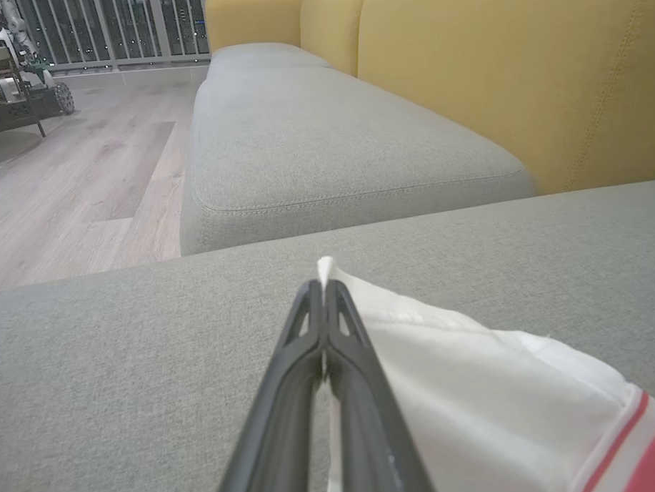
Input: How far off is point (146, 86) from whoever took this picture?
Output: Depth: 319.4 cm.
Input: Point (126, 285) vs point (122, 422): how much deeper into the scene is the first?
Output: The gap is 10.2 cm.
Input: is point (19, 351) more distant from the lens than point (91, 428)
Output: Yes
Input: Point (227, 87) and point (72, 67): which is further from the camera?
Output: Point (72, 67) is the farther one.
